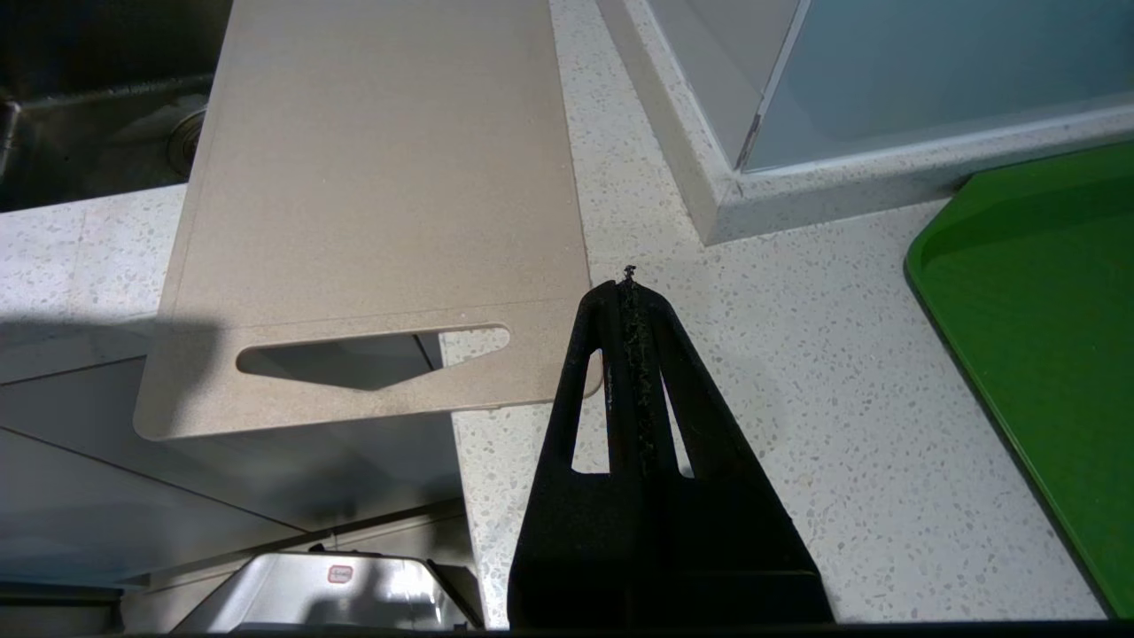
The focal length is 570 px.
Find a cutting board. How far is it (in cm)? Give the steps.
Location: (379, 218)
Edges: (181, 219), (579, 219)
Size in the image = 579 − 181 = 398 px
Actual size ≈ 25.0 cm
Distance = focal length × actual size / size in the image = 570 × 25.0 / 398 = 35.8 cm
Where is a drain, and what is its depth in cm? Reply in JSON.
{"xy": [179, 136], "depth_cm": 66.2}
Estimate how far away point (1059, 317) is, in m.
0.339
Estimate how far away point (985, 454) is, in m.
0.301
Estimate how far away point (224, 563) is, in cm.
103.5
